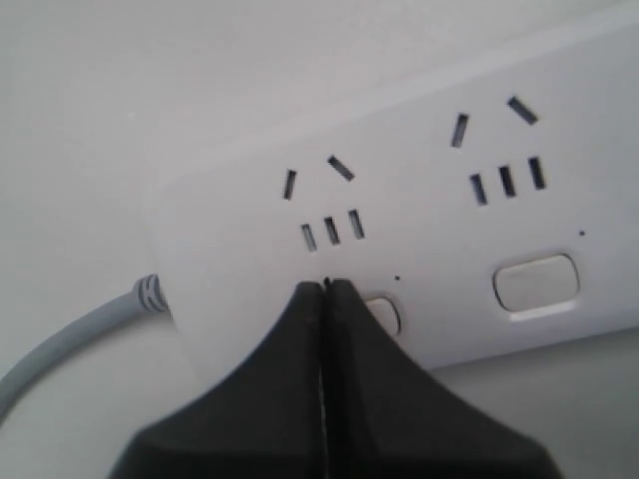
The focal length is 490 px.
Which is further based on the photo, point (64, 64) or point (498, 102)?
point (64, 64)

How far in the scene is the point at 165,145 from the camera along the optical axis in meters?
0.15

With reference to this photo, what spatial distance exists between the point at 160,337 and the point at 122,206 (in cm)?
4.6

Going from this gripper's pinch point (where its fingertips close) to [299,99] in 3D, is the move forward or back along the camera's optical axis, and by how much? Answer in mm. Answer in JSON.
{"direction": "forward", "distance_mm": 24}

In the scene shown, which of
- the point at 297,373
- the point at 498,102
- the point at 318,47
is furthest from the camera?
the point at 318,47

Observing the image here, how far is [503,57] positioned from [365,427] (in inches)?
3.51

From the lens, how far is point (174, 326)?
0.548 ft

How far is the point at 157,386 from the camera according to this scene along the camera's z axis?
172 millimetres

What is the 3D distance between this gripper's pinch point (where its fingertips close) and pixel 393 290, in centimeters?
2.3

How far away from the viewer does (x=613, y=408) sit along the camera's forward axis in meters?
0.15

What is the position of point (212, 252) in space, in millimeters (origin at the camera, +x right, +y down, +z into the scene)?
(-29, 10, 133)

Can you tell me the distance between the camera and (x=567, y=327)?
12.2 cm

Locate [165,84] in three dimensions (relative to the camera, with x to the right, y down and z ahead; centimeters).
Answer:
(-4.6, -4.1, 15.0)

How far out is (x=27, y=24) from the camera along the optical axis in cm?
15.4

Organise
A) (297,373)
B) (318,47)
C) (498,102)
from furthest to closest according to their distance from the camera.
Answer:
(318,47) → (498,102) → (297,373)

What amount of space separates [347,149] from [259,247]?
0.04 m

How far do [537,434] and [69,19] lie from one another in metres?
0.19

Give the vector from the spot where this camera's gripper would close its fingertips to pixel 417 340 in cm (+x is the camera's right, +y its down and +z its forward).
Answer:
(2.4, 0.0, 0.8)

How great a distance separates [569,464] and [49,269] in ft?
0.59

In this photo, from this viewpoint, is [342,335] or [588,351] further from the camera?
[588,351]

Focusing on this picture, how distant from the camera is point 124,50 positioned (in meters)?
0.15

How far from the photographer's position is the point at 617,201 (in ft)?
0.37

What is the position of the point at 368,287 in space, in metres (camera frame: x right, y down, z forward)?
(0.013, 0.018, 0.128)

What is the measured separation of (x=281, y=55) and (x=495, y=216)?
75mm

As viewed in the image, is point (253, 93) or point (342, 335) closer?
point (342, 335)

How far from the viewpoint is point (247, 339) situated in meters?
0.14

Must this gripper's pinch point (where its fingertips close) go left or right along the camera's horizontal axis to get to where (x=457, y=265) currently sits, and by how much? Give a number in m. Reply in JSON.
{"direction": "right", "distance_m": 0.033}
